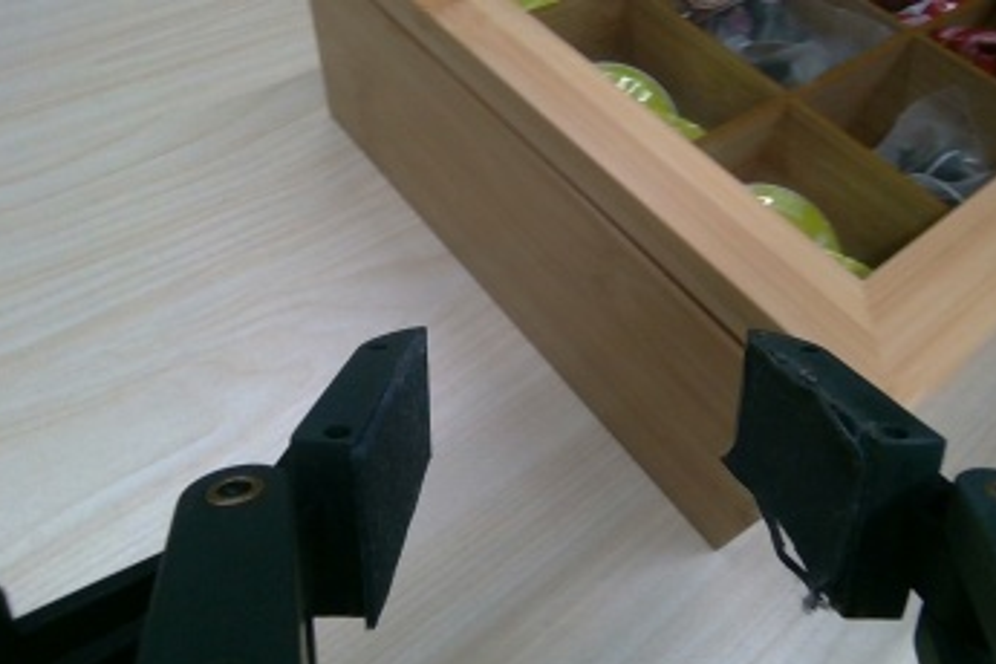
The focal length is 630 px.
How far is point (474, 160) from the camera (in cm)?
18.5
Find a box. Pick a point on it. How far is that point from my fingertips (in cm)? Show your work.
Where the fingertips would meet: pixel (587, 388), depth: about 11.4 cm
Box: pixel (599, 217), depth: about 15.0 cm
Ahead = object depth - fingertip depth = 15.0 - 11.4 = 3.6 cm
Right of the fingertips: about 0.6 cm
Down from the fingertips: about -3.8 cm
Total distance = sqrt(ahead^2 + right^2 + down^2) = sqrt(3.6^2 + 0.6^2 + (-3.8)^2) = 5.3 cm
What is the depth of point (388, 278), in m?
0.23
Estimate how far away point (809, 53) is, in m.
0.19
